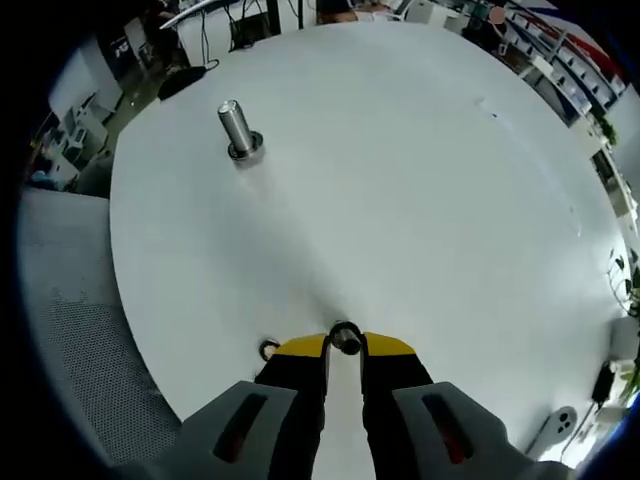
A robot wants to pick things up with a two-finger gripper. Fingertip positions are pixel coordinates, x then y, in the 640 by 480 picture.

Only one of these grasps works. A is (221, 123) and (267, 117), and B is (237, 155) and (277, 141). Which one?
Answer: A

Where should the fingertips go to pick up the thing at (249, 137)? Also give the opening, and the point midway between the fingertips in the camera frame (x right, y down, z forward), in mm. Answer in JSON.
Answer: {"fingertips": [[221, 138], [255, 122]], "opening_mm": 34, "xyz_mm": [-84, -96, 151]}

